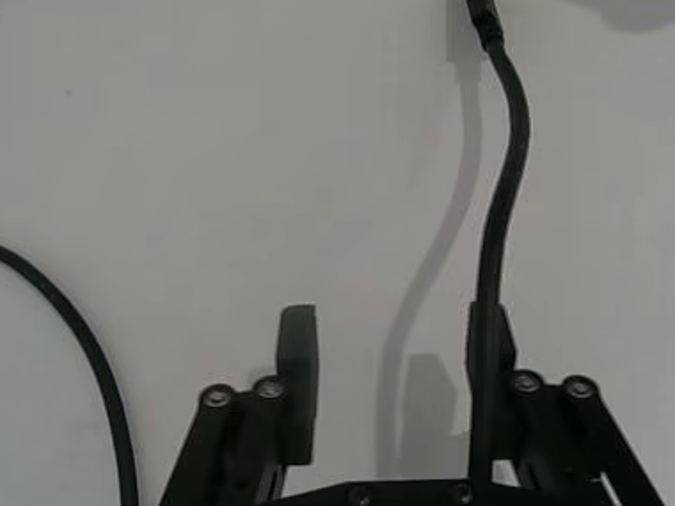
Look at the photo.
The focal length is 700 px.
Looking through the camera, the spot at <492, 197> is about 207mm away.
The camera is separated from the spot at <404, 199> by 221mm.
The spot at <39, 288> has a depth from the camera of 220mm.
